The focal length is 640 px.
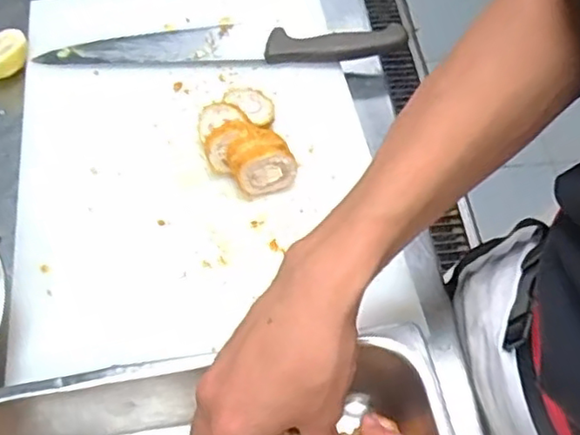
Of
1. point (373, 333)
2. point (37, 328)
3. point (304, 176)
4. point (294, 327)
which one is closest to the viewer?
point (294, 327)

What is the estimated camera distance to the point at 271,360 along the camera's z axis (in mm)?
331

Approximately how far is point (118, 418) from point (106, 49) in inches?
15.03

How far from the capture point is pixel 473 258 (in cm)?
49.9

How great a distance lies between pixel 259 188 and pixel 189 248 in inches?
3.14

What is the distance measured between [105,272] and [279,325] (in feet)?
0.762

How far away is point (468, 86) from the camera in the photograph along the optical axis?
34.3 centimetres

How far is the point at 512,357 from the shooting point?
395 millimetres

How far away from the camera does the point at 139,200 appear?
1.799ft

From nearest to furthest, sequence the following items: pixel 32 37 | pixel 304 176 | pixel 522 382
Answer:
pixel 522 382
pixel 304 176
pixel 32 37

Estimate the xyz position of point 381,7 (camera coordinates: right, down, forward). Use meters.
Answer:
(0.304, -0.702, 2.131)

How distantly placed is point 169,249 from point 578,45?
0.329m

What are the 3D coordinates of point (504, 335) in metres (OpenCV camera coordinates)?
(0.135, 0.074, 0.402)

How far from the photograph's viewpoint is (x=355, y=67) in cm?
66.1

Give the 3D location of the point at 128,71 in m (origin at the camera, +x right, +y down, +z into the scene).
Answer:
(-0.161, -0.145, 0.636)

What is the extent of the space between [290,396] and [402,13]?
2031mm

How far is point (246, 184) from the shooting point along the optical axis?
21.30 inches

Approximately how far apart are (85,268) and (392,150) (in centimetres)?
29.0

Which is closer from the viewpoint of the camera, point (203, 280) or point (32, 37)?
point (203, 280)

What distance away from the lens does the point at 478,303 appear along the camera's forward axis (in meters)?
0.466

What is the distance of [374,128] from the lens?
62.0cm

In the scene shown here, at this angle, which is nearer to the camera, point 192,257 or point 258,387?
point 258,387

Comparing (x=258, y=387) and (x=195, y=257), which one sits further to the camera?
(x=195, y=257)
